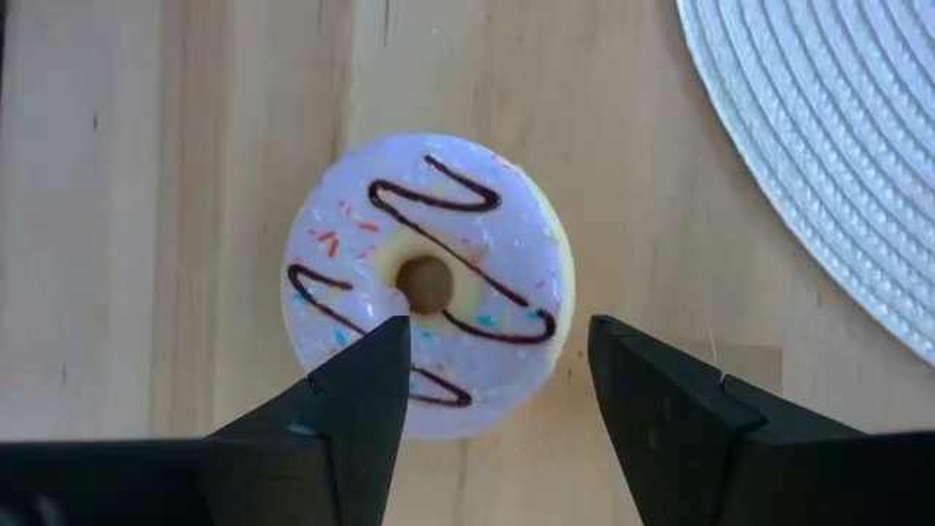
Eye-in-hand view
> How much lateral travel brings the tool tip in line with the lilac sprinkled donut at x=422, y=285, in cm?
left by 2.2 cm
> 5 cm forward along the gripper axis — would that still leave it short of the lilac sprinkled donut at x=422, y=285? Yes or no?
no
